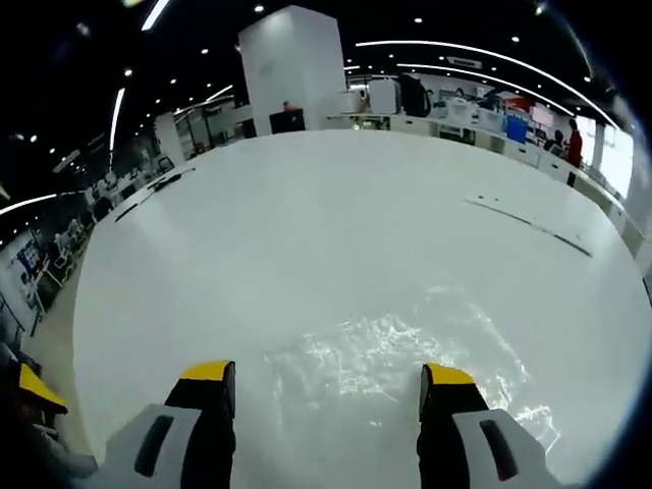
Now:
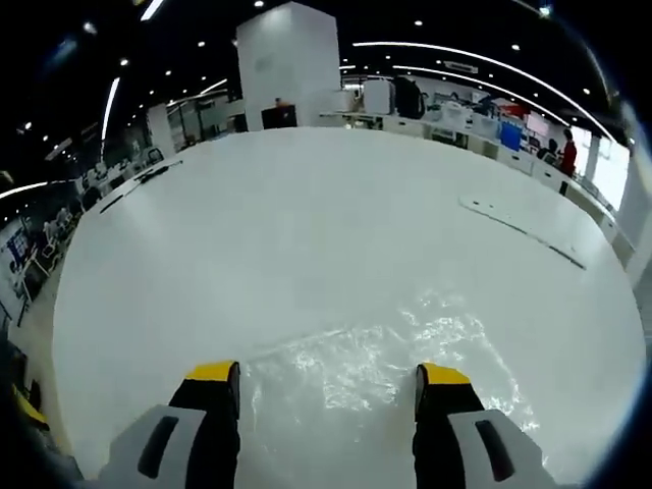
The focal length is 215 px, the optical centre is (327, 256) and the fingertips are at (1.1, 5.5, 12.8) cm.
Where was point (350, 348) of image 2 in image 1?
[358, 346]
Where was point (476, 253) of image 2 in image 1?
[481, 247]
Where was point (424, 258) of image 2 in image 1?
[431, 255]
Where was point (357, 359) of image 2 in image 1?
[364, 356]
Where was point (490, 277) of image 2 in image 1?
[496, 271]
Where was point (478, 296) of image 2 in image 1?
[484, 291]
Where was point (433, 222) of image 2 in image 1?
[440, 219]
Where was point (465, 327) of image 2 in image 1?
[471, 321]
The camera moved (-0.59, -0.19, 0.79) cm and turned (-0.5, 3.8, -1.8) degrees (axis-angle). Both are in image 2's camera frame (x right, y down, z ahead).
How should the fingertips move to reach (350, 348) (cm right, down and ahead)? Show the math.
In image 1: (358, 346)
Lens distortion: small
Corrected for the turn = (358, 346) rotated by (0.5, -3.8, 1.8) degrees = (341, 344)
Shift in x = 341 - 350 = -9 px, too small to triangulate
Depth: about 14.1 cm
Right of the camera: about 1.7 cm
Down from the camera: about 6.5 cm
From the fingertips = (right, down, depth) - fingertips = (1.7, 6.5, 14.1) - (1.1, 5.5, 12.8) = (0.6, 1.0, 1.3) cm
Between the fingers? maybe
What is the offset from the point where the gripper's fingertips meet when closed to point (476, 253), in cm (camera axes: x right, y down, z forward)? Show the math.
In image 1: (481, 247)
Lens distortion: too large to triangulate
Depth: about 20.9 cm
Right of the camera: about 17.5 cm
Down from the camera: about -0.4 cm
From the fingertips = (right, down, depth) - fingertips = (17.5, -0.4, 20.9) - (1.1, 5.5, 12.8) = (16.4, -5.9, 8.1) cm
Between the fingers? no
